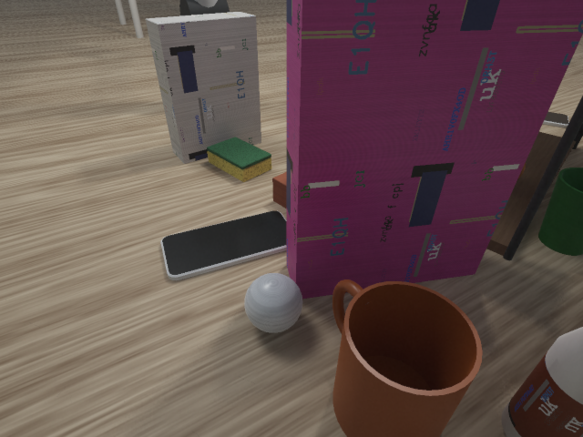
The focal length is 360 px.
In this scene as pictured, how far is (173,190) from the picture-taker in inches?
21.31

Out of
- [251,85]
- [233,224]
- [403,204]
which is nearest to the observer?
[403,204]

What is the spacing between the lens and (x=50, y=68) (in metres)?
1.089

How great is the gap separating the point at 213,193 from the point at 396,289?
1.134 feet

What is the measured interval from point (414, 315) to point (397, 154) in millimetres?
128

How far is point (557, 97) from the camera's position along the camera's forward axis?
909 mm

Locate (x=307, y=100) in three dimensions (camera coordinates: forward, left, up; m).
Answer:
(0.248, -0.011, 0.082)

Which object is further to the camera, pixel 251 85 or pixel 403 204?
pixel 251 85

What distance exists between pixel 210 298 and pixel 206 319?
2.7 centimetres

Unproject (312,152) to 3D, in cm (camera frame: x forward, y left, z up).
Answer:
(27.3, -1.6, 5.1)

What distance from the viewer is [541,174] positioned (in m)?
0.561

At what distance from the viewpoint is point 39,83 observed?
3.181 ft

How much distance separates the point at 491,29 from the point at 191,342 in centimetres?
34.7

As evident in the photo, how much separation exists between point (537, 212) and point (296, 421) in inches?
17.53

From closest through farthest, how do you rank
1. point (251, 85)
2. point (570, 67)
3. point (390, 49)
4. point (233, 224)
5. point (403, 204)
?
point (390, 49)
point (403, 204)
point (233, 224)
point (251, 85)
point (570, 67)

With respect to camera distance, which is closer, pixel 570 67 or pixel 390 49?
pixel 390 49

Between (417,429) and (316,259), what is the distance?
0.529 ft

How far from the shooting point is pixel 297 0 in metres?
0.224

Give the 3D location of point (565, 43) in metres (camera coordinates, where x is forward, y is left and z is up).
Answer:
(0.259, -0.199, 0.127)

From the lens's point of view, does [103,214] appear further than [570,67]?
No

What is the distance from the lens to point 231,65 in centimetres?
56.9

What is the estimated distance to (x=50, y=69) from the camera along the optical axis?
1081mm

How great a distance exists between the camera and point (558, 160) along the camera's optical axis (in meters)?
0.345
